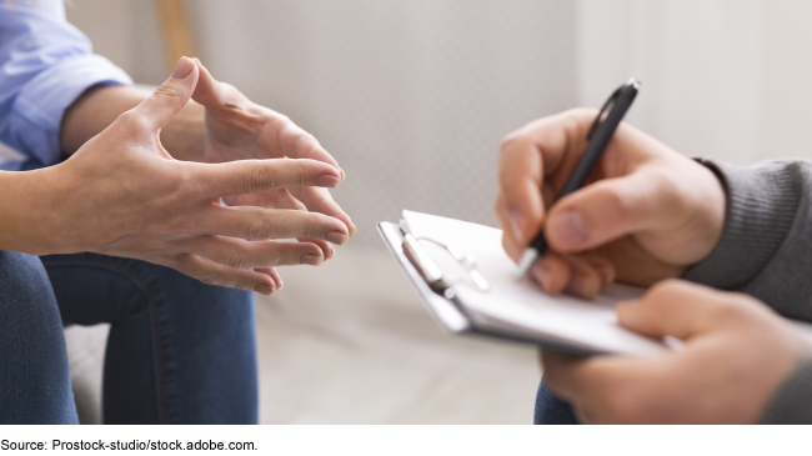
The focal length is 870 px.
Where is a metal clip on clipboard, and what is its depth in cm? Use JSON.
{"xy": [436, 271], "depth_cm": 52.6}
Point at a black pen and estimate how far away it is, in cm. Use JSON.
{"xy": [587, 160], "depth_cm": 55.2}
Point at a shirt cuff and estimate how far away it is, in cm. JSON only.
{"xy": [750, 221], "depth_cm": 55.4}
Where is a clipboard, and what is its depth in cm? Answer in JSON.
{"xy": [462, 311], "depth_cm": 47.8}
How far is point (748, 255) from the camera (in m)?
0.56
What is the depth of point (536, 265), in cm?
53.9
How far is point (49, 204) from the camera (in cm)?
63.7
